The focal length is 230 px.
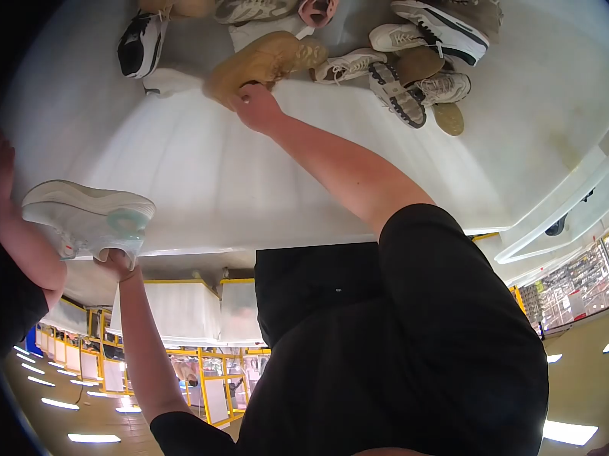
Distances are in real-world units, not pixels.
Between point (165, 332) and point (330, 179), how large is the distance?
2683 millimetres

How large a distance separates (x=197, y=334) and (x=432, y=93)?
2519mm

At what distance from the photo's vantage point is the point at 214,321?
245.9cm

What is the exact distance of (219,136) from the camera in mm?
483

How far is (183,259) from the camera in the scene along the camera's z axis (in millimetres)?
2405

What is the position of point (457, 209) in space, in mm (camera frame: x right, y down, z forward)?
(387, -52, 501)

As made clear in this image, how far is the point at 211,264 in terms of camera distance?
2449 mm

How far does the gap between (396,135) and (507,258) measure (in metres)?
0.821

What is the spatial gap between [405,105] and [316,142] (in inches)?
17.70

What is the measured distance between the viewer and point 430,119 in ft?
2.285

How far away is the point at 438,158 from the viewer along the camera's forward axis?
57.3 cm

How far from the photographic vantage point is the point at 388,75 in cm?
58.5

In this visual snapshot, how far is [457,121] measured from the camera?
2.091 ft

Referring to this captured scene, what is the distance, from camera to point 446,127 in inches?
26.53

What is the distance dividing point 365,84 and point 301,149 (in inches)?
23.97

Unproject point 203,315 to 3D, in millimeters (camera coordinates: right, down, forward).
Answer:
(-1070, 875, 2128)

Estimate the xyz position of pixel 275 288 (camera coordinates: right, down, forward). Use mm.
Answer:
(-69, 137, 520)
